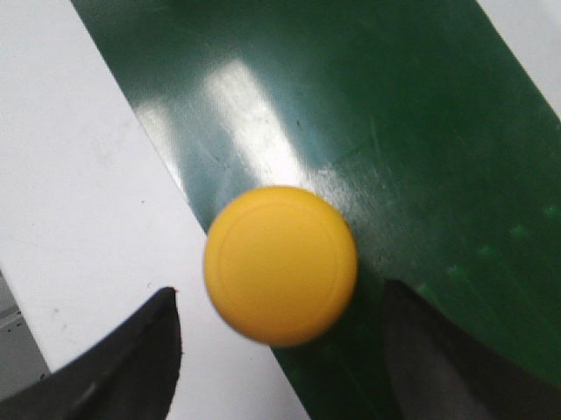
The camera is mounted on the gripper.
Q1. Need depth of the yellow mushroom-cap push button at (280, 263) from the camera. Answer in a sentence.
A1. The yellow mushroom-cap push button at (280, 263) sits about 4.4in away.

Q2. Quick one: depth of point (520, 205)? Tell me briefly.
A2. Estimated at 6.8in.

Q3. How much distance lies between point (376, 408) and the yellow mushroom-cap push button at (280, 263), point to point? Answer in a sentence.
A3. That's roughly 3.7in.

Q4. Okay, point (543, 52) versus point (469, 39): which one's closer to the camera? Answer in a sentence.
A4. Point (469, 39) is closer to the camera.

